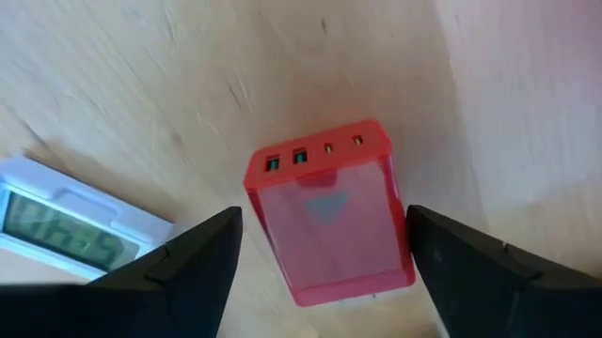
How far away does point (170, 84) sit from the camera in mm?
102

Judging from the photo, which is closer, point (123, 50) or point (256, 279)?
point (123, 50)

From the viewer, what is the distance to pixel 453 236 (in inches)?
3.14

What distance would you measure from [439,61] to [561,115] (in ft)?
0.162

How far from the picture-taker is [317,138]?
0.347 ft

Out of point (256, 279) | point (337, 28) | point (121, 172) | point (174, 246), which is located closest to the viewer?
point (174, 246)

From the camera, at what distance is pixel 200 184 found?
0.393 feet

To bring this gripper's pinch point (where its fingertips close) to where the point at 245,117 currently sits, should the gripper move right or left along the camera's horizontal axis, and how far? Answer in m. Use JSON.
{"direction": "left", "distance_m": 0.030}

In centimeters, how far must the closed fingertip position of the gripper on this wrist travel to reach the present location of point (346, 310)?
7.0

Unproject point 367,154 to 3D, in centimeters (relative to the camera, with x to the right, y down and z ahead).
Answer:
(1.9, -0.4, 8.7)

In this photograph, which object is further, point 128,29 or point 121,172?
point 121,172

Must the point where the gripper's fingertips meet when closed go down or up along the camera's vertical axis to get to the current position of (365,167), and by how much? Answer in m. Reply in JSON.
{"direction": "up", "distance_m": 0.018}

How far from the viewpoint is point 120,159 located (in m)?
0.115

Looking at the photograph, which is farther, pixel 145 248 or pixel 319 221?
pixel 145 248

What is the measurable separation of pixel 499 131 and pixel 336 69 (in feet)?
0.208

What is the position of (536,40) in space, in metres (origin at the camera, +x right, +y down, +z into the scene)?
(0.074, -0.039, 0.094)

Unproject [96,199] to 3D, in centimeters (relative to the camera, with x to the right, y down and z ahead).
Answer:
(-8.0, 1.3, 11.9)

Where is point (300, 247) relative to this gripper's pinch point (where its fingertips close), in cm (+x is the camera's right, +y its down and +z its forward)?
(-1.0, 0.7, -1.2)

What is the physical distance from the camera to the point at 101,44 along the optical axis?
0.315 feet

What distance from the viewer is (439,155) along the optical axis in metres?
0.113

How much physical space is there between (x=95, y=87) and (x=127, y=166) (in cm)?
3.0

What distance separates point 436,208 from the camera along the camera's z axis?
0.407ft

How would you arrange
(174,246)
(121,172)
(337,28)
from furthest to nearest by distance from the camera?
(121,172) > (337,28) > (174,246)

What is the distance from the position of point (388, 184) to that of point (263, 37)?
5.9 cm

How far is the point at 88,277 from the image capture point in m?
0.124

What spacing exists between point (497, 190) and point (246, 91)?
10.3cm

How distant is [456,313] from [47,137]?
146mm
